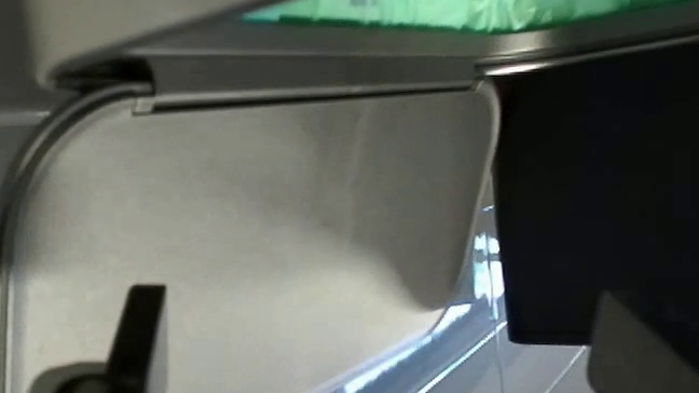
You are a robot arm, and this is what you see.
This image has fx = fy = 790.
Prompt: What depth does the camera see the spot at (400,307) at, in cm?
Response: 32.0

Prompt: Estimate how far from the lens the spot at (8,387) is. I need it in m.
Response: 0.161

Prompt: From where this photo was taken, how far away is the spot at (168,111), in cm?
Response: 17.8

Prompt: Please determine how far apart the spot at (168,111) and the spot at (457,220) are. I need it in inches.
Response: 7.4

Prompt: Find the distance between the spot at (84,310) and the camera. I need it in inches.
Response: 6.8

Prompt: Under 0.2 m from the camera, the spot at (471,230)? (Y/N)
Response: N

